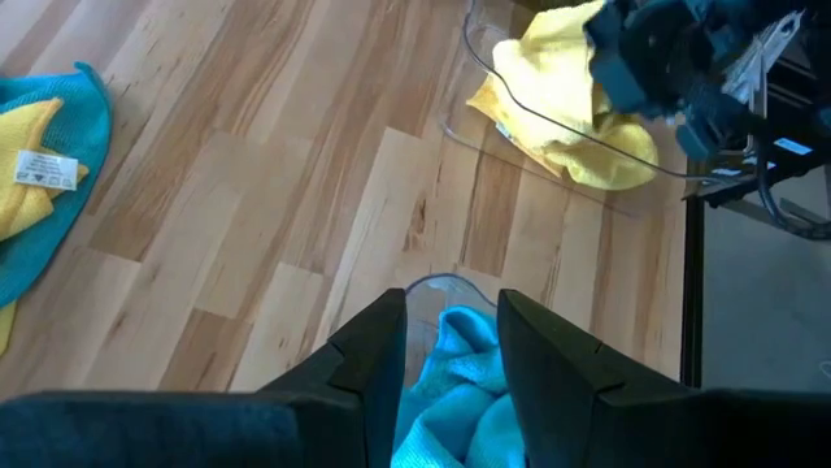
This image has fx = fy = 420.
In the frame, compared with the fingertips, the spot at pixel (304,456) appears lower.
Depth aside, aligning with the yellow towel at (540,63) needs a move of 9.0 centimeters right and 7.3 centimeters up.
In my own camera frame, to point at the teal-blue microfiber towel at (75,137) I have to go up.
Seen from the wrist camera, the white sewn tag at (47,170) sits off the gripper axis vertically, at 0.5 centimeters up.
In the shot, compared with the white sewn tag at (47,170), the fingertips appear lower.
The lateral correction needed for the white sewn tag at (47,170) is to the left.
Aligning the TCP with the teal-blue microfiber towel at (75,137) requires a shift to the left.
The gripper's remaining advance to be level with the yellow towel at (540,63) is 27.9 centimeters.
